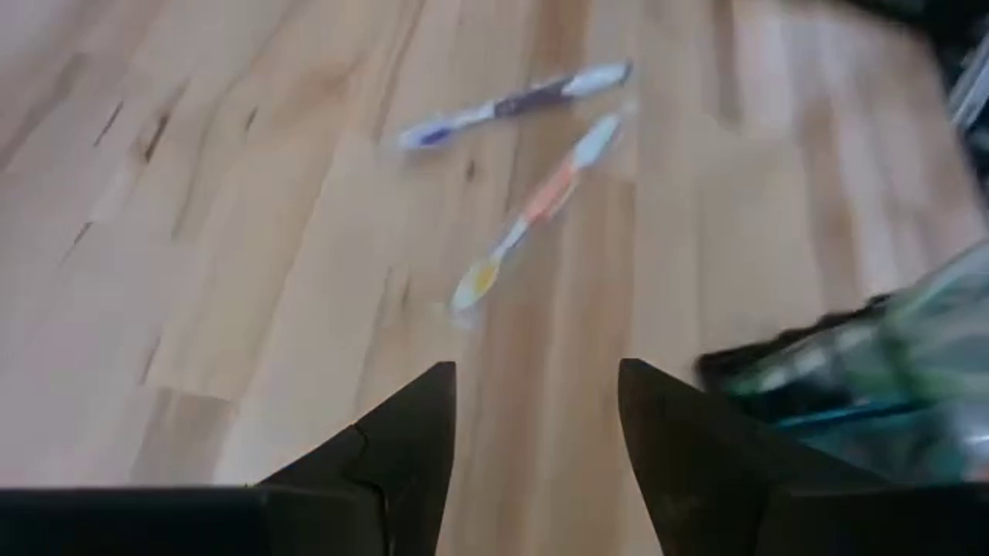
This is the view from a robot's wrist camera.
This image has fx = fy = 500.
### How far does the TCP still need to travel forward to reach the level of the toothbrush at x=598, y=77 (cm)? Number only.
27.1

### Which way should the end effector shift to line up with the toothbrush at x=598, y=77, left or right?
right

